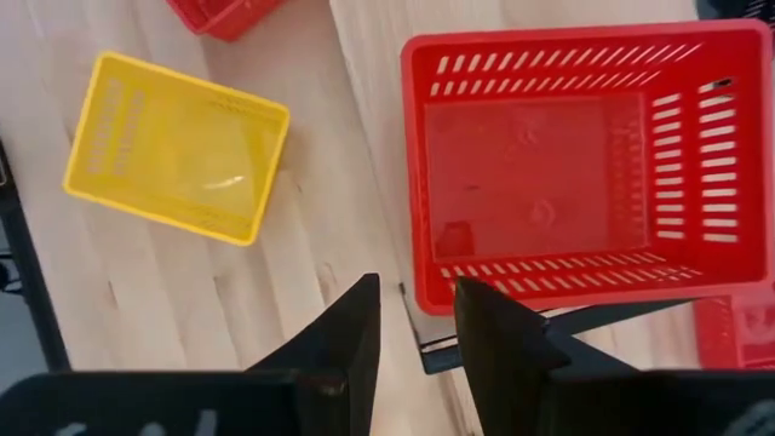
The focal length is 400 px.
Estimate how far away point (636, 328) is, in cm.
37.6
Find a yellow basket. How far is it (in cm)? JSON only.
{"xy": [182, 137], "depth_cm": 35.2}
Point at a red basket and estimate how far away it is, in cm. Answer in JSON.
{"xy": [590, 137], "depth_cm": 21.5}
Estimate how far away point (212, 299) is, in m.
0.362
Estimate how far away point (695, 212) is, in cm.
19.3
